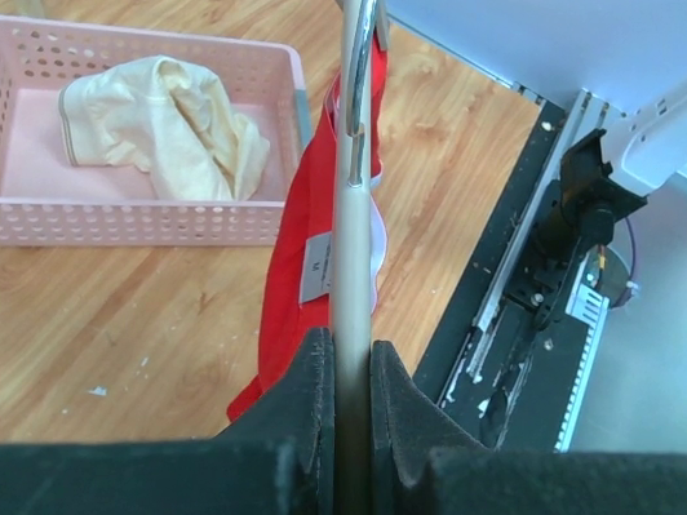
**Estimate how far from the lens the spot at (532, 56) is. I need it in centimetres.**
83.1 cm or so.

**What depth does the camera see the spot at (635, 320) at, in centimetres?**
Maybe 62.3 cm.

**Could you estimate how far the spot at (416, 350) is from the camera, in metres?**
It's 0.542 m away.

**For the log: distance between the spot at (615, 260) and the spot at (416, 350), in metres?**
Roughly 0.300 m.

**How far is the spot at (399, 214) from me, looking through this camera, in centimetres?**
The spot at (399, 214) sits about 62.3 cm away.

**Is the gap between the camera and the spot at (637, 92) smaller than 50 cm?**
No

